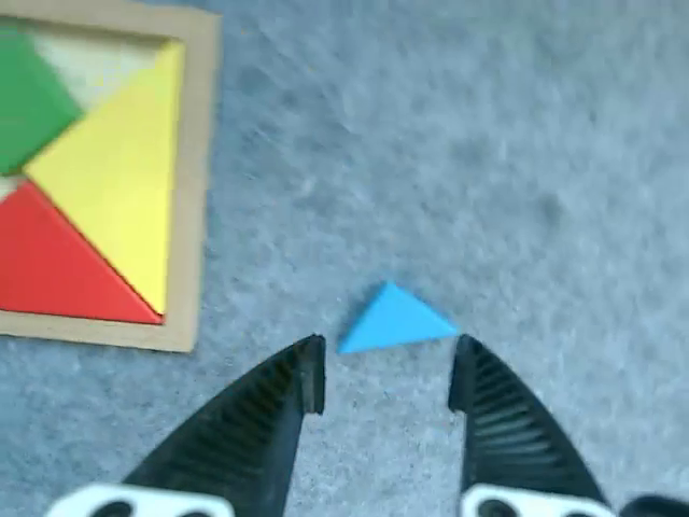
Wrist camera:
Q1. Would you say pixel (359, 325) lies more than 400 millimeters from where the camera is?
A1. no

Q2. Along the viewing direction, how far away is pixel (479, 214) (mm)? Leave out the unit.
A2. 183

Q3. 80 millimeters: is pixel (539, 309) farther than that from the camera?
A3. yes

